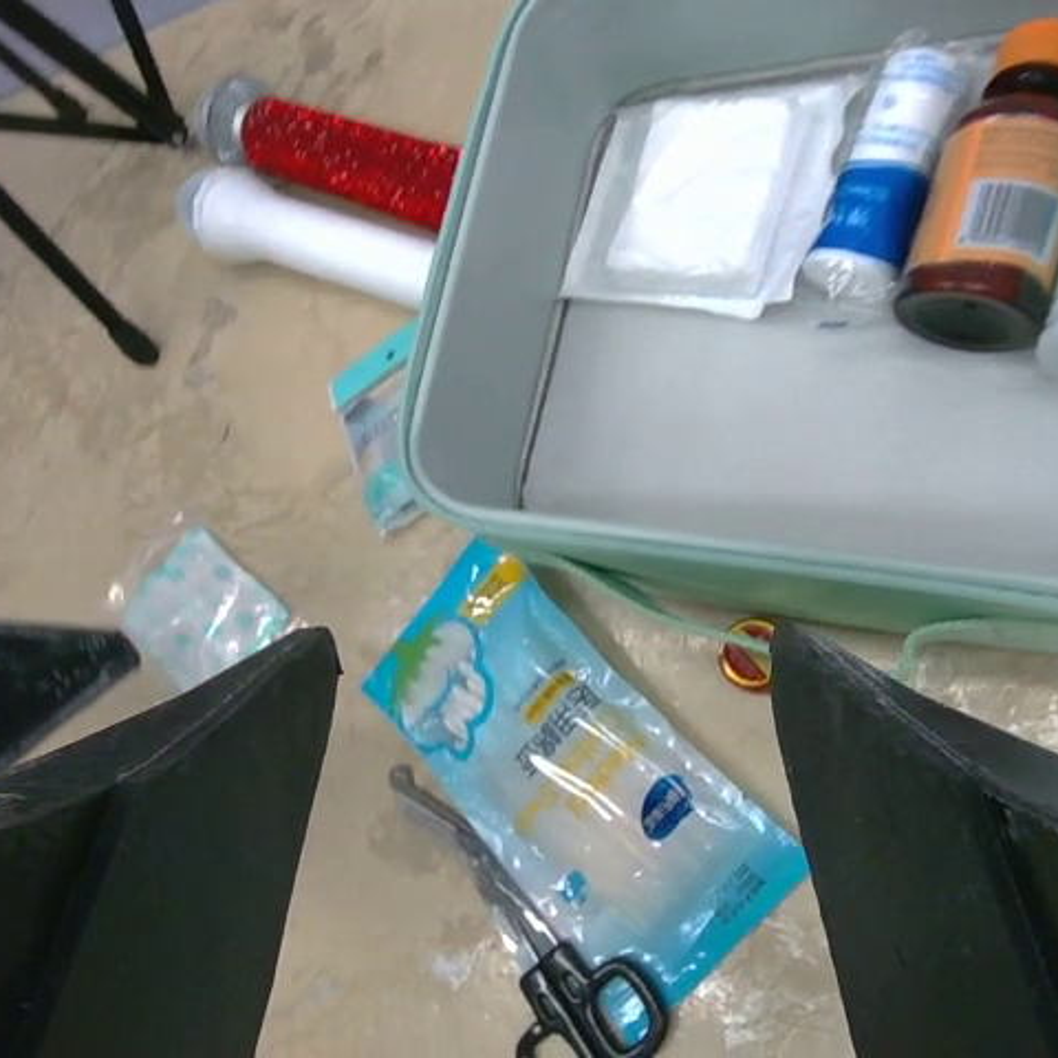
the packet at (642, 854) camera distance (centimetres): 31
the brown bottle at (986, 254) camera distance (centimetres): 26
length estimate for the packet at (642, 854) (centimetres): 17
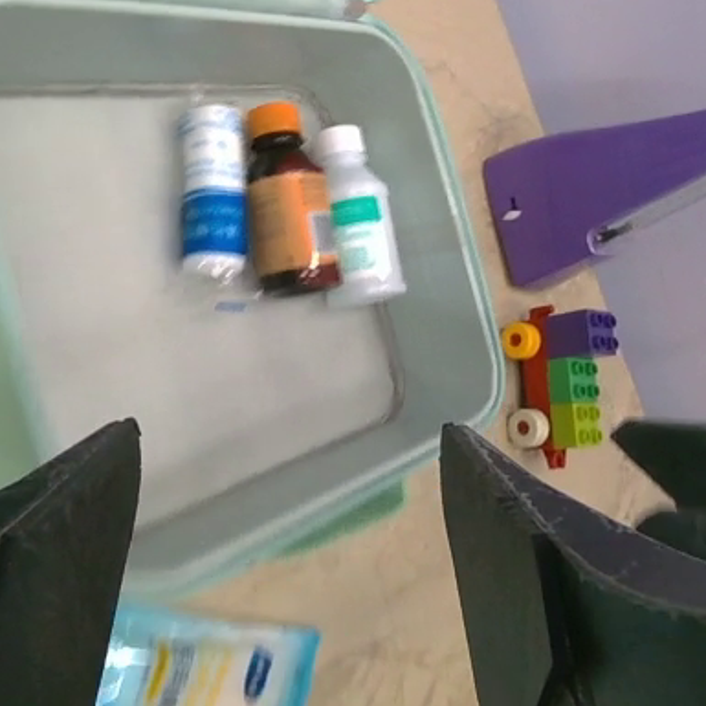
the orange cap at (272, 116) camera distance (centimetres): 37
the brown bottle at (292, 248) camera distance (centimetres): 36
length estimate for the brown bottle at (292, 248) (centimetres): 10
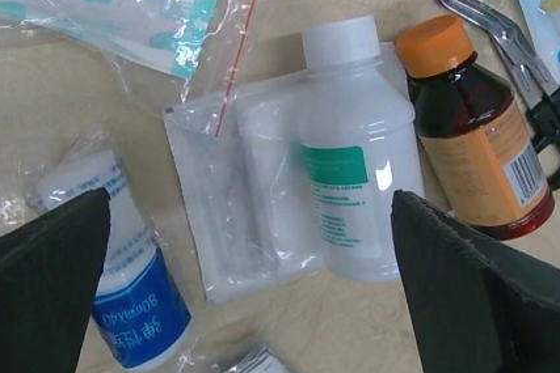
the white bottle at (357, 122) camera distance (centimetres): 18
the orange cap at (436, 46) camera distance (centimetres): 21
